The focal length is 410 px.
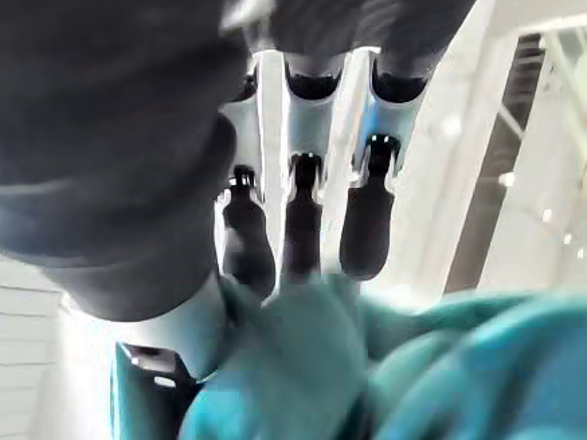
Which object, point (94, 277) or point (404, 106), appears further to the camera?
point (404, 106)

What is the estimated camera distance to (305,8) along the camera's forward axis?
0.07 m

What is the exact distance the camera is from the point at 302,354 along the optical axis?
9.7 cm

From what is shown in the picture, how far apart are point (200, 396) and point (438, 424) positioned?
2.14 inches

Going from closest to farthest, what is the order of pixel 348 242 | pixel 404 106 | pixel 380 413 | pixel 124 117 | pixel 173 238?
pixel 124 117
pixel 173 238
pixel 380 413
pixel 404 106
pixel 348 242

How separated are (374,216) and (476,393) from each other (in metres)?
0.07

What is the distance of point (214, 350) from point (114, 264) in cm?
3.7

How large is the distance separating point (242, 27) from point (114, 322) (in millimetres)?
63

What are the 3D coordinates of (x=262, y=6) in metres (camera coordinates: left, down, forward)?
(0.005, -0.033, 0.064)

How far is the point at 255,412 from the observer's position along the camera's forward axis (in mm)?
90

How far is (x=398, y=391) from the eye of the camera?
0.09 m

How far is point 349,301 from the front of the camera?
5.11 inches

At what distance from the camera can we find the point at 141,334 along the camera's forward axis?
0.09 m

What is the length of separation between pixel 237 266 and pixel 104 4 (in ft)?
0.36

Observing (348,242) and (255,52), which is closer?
(255,52)

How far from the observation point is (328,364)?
9.7 cm

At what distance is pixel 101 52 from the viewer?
46 mm

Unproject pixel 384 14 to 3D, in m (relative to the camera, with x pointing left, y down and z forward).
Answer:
(-0.017, -0.039, 0.078)

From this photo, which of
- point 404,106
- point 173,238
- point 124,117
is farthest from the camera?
point 404,106

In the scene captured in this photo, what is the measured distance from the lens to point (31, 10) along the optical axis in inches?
1.61

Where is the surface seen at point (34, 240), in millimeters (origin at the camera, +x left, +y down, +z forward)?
(39, 3, 61)

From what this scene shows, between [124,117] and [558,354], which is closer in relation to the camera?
[124,117]
